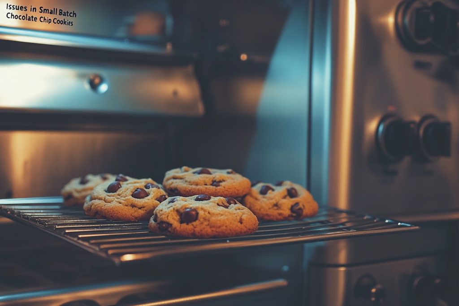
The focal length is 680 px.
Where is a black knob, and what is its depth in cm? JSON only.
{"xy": [396, 137], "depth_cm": 65.8}
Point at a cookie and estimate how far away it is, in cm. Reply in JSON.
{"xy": [202, 217], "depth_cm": 53.2}
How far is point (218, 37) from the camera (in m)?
0.75
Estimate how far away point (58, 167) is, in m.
0.72
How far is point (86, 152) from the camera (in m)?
0.73
